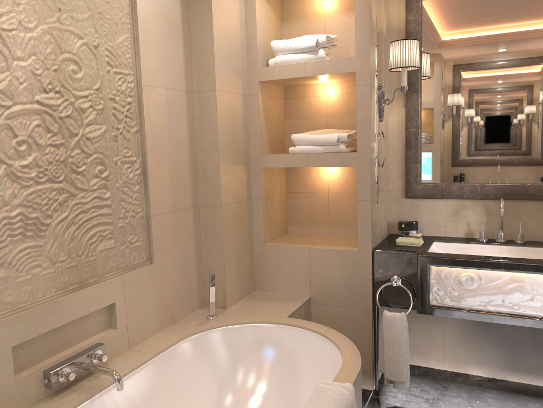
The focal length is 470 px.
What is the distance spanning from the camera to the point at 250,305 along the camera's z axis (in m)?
2.77

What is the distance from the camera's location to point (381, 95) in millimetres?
2757

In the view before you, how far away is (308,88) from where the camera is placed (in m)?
3.12

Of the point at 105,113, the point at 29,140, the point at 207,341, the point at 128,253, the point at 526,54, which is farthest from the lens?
the point at 526,54

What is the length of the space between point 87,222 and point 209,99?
0.99 metres

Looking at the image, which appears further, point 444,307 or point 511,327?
point 511,327

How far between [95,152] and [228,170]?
2.77ft

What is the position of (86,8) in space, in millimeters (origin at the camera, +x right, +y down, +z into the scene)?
(-778, -818, 1973)

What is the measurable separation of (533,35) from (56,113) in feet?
8.23

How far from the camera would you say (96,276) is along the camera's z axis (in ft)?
6.75

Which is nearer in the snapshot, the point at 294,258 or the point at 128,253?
the point at 128,253

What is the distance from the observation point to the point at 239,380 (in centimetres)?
244

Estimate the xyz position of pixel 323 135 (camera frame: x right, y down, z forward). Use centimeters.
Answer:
(31, -40, 278)

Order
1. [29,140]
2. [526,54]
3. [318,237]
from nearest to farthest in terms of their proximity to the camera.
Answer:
[29,140] → [526,54] → [318,237]

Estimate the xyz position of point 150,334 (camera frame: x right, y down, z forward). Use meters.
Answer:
(-0.61, 0.65, 2.35)

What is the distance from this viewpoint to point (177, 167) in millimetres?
2525

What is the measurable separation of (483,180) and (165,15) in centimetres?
204

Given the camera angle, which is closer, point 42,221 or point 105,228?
point 42,221

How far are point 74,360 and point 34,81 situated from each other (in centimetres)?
109

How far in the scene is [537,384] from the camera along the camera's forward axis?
9.16 feet

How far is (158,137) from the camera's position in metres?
2.38

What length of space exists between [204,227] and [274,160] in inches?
23.5

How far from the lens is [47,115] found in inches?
71.8
